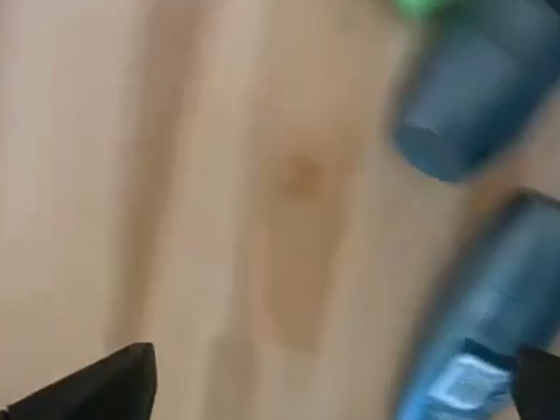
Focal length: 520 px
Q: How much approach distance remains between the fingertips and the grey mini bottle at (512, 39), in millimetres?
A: Roughly 86 mm
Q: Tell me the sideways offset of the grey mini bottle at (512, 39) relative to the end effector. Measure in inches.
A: 2.4 in to the right
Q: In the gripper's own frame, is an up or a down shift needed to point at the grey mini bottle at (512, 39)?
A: Up
